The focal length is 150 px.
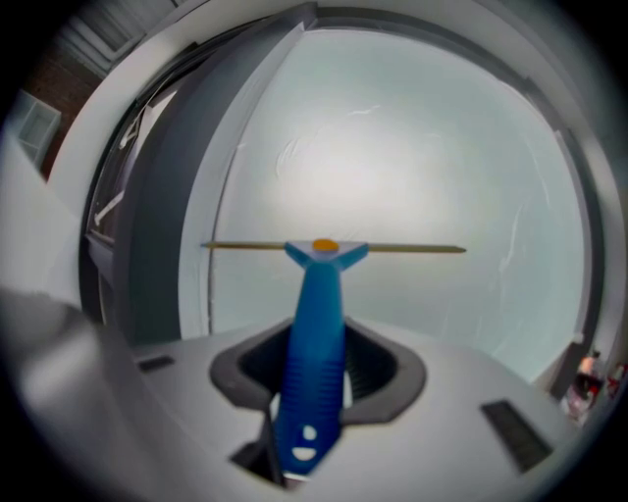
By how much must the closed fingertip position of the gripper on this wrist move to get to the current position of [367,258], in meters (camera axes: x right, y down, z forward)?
(0.068, -0.040, 0.065)

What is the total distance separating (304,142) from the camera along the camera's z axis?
0.194 meters

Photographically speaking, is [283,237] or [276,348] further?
[283,237]

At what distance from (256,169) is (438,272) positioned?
295 millimetres

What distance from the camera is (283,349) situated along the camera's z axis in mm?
84

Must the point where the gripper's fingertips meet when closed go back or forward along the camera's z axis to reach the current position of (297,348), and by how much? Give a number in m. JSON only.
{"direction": "back", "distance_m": 0.029}

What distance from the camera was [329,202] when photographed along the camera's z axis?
0.598 feet

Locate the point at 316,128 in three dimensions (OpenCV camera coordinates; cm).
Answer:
(-0.1, -18.5, 19.4)

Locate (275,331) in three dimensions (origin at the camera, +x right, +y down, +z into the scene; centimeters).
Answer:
(-2.5, 5.1, 8.0)

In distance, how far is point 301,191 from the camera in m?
0.188

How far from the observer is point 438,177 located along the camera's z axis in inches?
6.58

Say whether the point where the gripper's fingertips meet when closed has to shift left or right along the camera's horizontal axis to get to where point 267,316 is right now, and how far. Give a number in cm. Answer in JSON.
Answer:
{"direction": "left", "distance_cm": 6.0}

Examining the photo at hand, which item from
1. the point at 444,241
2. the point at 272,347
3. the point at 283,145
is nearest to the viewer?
the point at 272,347

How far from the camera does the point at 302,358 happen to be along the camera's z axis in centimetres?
7.3

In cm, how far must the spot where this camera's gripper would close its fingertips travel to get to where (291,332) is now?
2.1

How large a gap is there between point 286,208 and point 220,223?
109mm

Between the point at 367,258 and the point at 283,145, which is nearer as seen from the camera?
the point at 367,258

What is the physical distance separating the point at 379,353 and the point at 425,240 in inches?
6.33

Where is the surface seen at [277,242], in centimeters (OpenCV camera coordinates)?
(-5.2, -0.6, 18.7)

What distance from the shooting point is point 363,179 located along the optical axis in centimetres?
17.9

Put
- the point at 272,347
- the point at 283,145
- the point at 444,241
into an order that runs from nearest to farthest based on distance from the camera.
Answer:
the point at 272,347, the point at 444,241, the point at 283,145

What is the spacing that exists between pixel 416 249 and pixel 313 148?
0.651 ft

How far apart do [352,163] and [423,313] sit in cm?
22.2

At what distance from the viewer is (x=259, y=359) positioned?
2.49 inches

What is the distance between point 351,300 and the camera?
0.171m

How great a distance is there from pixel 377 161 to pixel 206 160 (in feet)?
0.788
